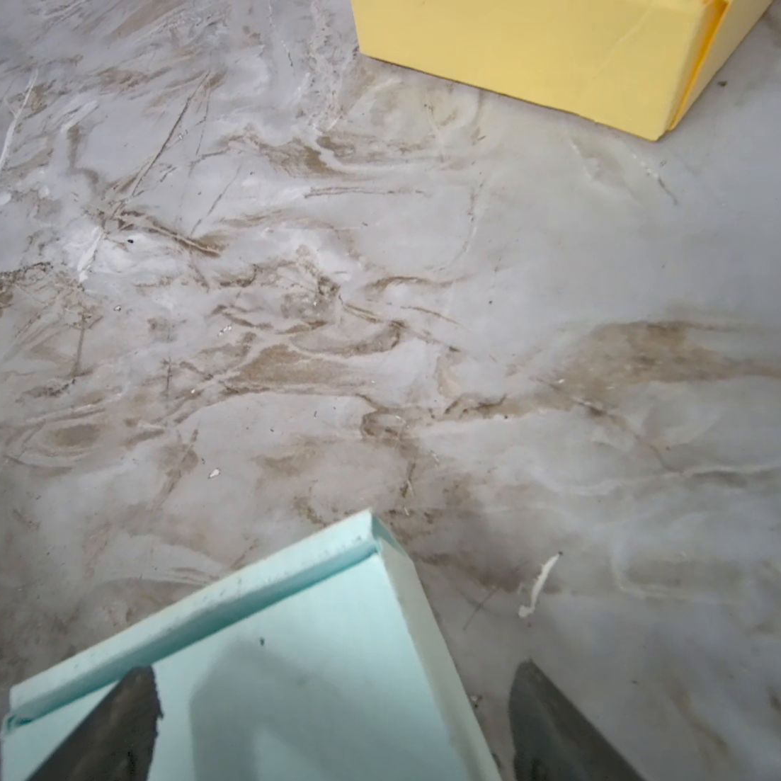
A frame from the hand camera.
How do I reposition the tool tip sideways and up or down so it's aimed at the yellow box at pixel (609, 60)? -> The lateral and vertical move bringing the gripper in line with the yellow box at pixel (609, 60) is 9.6 cm right and 11.6 cm up.
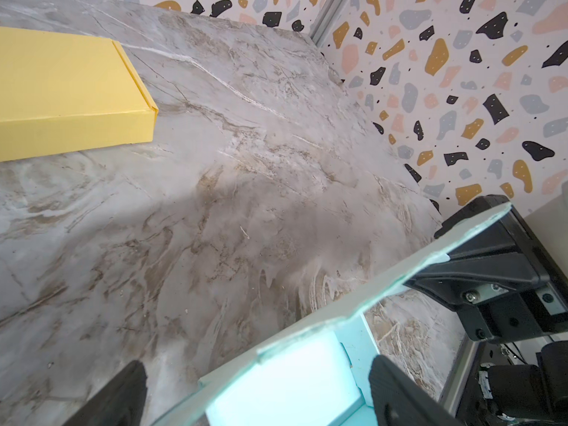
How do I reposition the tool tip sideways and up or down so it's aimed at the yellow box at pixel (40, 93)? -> The lateral and vertical move bringing the gripper in line with the yellow box at pixel (40, 93) is 18.5 cm left and 9.1 cm up.
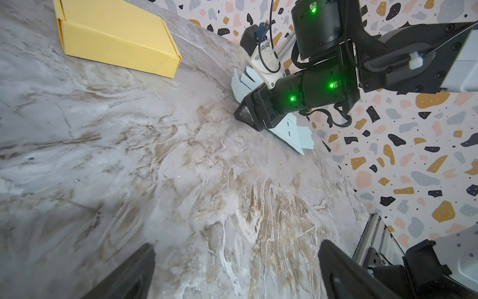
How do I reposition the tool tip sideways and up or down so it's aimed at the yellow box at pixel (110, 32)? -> The lateral and vertical move bringing the gripper in line with the yellow box at pixel (110, 32) is 16.7 cm left and 12.6 cm up.
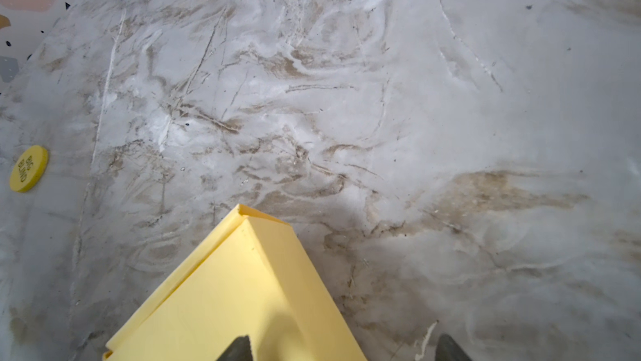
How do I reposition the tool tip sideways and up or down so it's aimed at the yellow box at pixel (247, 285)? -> The lateral and vertical move bringing the gripper in line with the yellow box at pixel (247, 285) is 3.8 cm left and 0.5 cm up.
